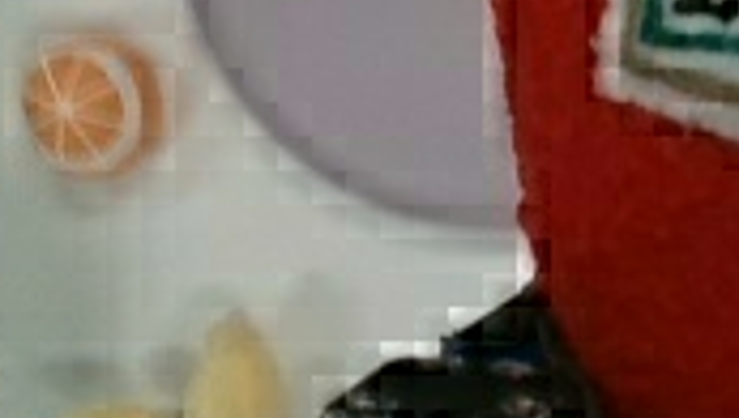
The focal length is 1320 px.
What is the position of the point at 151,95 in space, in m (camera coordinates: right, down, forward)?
(-0.079, -0.042, 0.492)

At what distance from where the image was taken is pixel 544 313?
0.145 meters

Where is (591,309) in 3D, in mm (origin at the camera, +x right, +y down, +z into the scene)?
(23, 11, 139)

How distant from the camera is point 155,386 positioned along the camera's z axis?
50.3 cm

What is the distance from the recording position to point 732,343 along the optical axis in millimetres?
133

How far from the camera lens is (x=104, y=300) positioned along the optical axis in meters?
0.501

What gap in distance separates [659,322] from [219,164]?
14.50 inches

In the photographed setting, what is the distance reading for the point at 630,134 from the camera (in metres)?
0.134

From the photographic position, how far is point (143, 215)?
49.7 centimetres

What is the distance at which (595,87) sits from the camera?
0.134 metres

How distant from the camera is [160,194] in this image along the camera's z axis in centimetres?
49.6

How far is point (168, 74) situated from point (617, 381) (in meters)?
0.372

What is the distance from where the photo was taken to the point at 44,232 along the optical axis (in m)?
0.501

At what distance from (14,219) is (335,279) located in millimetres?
118

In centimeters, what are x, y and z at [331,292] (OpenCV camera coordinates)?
(-1.4, 3.0, 49.6)
